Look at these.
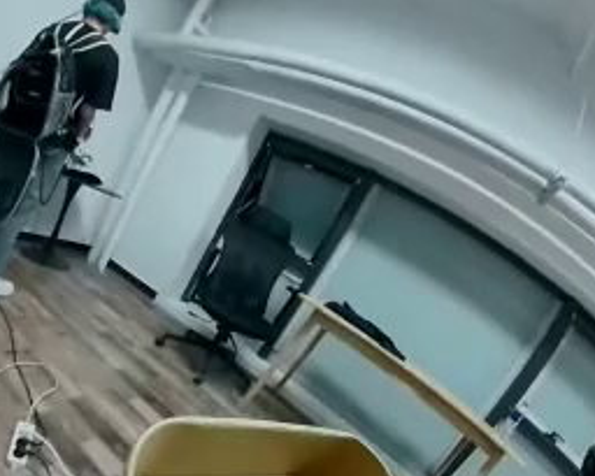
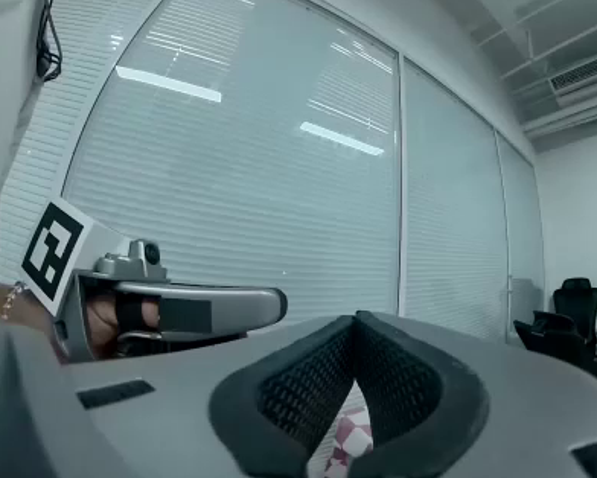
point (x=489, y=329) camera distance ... 1.0 meters.
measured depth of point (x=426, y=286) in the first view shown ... 2.7 meters.
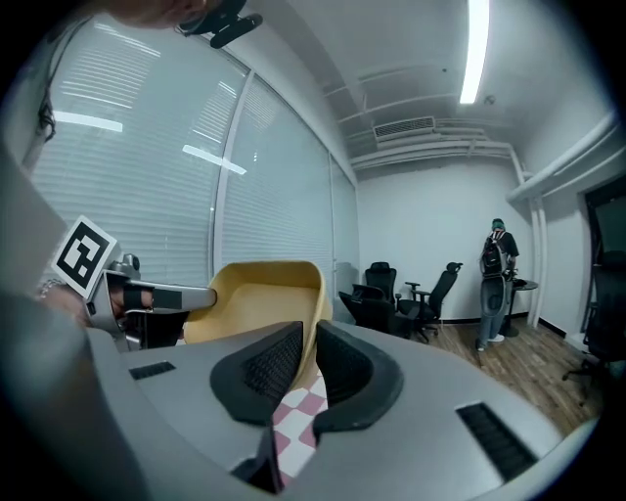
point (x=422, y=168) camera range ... 2.0 meters.
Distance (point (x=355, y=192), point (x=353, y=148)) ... 0.8 meters.
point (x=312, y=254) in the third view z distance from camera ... 1.1 meters.
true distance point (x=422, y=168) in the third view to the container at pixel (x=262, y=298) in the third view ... 3.0 meters.
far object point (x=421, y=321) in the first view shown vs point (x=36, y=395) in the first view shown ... Point (x=421, y=321) in the first view shown.
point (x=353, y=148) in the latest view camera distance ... 2.3 meters.
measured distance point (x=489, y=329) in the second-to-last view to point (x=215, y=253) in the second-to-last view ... 1.5 meters.
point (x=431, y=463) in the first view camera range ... 2.4 meters.
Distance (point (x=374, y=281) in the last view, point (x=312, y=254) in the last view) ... 1.6 meters.
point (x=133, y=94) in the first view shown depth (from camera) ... 3.0 meters.
